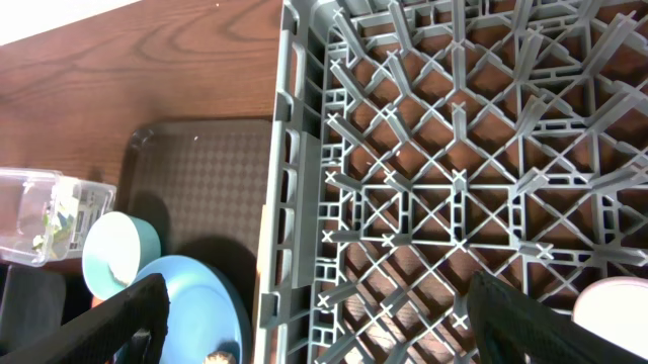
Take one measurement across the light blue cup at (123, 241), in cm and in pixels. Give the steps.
Physical size ≈ 12.4 cm
Edge pixels: (84, 279), (146, 221)
Size in pixels = √((146 - 84)² + (279 - 221)²) = 85 px
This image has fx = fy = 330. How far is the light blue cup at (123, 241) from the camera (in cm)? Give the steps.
Distance = focal length × physical size / size in pixels = 330 × 12.4 / 85 = 48.1 cm
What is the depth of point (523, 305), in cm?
7.4
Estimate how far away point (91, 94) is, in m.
0.610
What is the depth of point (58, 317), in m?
0.482
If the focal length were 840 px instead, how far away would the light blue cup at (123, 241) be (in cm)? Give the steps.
Distance = focal length × physical size / size in pixels = 840 × 12.4 / 85 = 122.5 cm
